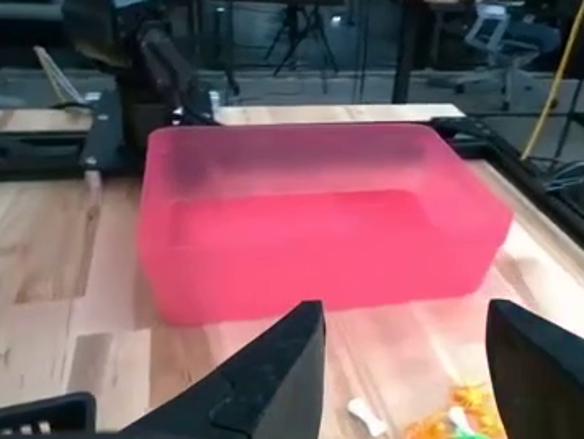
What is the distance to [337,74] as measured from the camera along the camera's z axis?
3548mm

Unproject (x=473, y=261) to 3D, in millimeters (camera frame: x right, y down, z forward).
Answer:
(131, 30, 370)

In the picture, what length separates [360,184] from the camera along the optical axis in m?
0.524

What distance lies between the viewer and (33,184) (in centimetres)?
52.1

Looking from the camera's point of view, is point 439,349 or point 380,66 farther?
point 380,66

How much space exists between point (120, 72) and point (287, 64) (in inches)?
124.33

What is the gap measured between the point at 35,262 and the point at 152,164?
0.366 ft

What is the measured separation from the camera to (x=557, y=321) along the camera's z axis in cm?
36.6

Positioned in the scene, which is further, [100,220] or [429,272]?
[100,220]

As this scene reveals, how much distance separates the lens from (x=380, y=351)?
1.123 ft

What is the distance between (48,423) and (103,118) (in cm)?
41.0

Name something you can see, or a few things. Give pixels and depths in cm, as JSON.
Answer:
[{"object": "Halloween decoration", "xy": [439, 426], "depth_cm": 28.6}]

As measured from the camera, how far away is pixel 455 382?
31.8 cm

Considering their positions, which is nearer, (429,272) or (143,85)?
(429,272)

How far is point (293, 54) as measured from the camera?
11.544 ft

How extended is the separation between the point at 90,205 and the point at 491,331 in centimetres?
44.9

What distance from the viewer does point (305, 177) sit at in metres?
0.516

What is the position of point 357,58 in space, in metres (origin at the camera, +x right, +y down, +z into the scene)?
(0.440, -1.060, 3.495)
